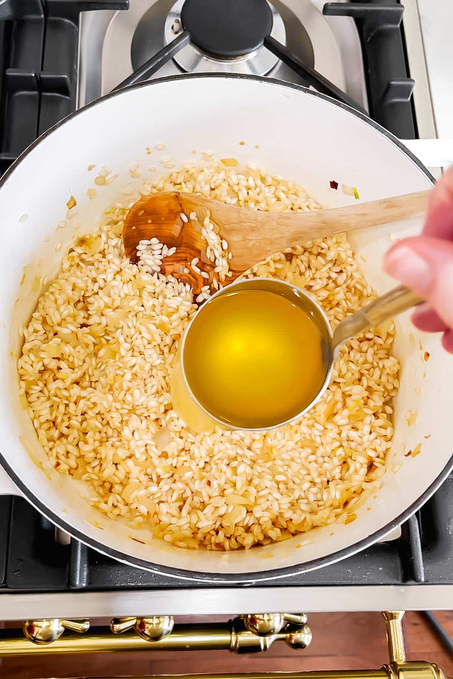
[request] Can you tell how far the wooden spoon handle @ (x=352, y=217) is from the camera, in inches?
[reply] 17.8 in.
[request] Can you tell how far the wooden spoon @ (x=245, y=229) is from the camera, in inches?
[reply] 19.1 in.
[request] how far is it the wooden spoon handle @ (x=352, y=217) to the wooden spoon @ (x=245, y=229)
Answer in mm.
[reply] 72 mm.
